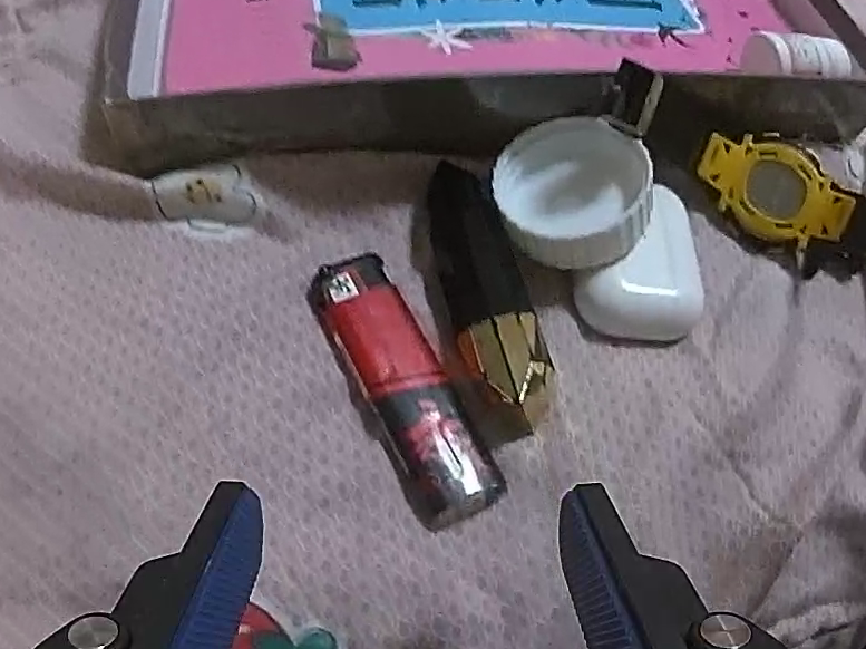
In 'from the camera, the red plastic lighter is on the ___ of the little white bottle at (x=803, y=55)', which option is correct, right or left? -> left
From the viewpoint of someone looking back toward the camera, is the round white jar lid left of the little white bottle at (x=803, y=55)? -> no
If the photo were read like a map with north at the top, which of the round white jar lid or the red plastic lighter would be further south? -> the red plastic lighter
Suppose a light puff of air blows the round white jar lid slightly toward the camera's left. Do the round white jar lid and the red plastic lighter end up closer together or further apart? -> closer together
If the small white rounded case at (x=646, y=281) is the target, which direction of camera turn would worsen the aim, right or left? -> left
